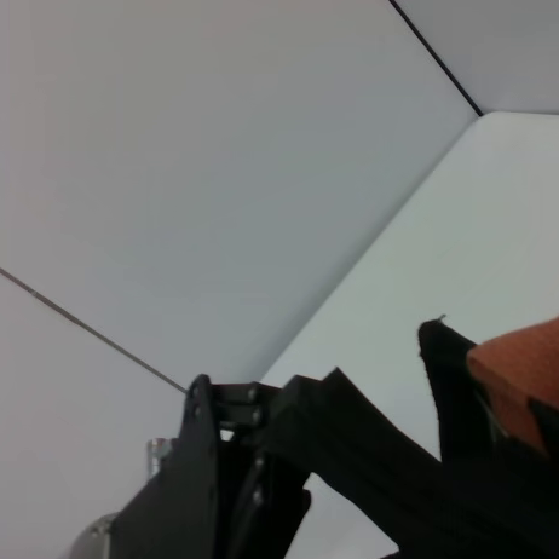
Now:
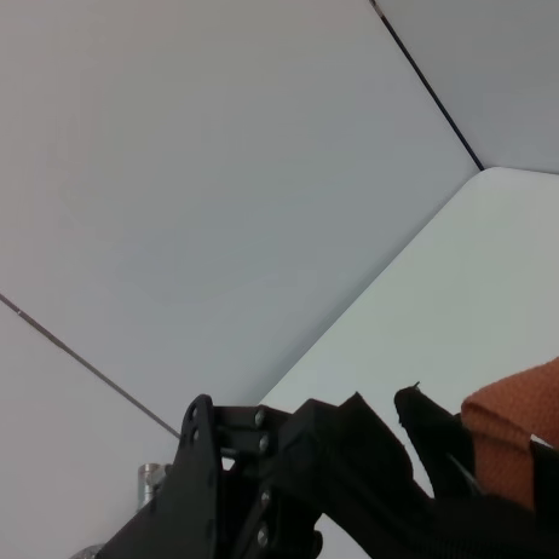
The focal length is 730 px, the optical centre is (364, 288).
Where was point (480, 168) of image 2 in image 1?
[479, 114]
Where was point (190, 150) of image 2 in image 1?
[183, 121]
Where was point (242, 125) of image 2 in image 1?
[233, 91]
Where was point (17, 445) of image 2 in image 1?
[45, 420]
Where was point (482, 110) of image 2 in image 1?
[474, 55]
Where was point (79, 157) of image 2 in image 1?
[74, 137]
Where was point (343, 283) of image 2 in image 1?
[348, 242]
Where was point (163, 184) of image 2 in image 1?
[160, 157]
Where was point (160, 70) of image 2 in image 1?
[145, 43]
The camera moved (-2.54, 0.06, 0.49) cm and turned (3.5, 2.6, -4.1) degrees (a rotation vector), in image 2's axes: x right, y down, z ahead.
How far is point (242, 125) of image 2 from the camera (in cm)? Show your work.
Match in image 1: (233, 91)
Lens distortion: small
With the camera's turn undone = (233, 91) rotated by (-3.5, -2.6, 4.1) degrees = (214, 127)
Shift in x = 214 - 242 = -28 px
Pixels from centre = 214 - 364 = -150 px
Depth = (focal length * move right - pixels from centre * move ahead) / shift = (730 * (-2.54) - (-150) * 0.49) / (-28) = (-1854.2 - (-73.5)) / (-28) = -1780.7 / (-28) = 63.6 cm
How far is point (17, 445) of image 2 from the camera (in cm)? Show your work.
Match in image 1: (45, 420)
Lens distortion: small
With the camera's turn undone = (45, 420) rotated by (-3.5, -2.6, 4.1) degrees = (-10, 445)
Shift in x = -10 - 17 = -27 px
Pixels from centre = -10 - 364 = -374 px
Depth = (focal length * move right - pixels from centre * move ahead) / shift = (730 * (-2.54) - (-374) * 0.49) / (-27) = (-1854.2 - (-183.26)) / (-27) = -1670.94 / (-27) = 61.9 cm
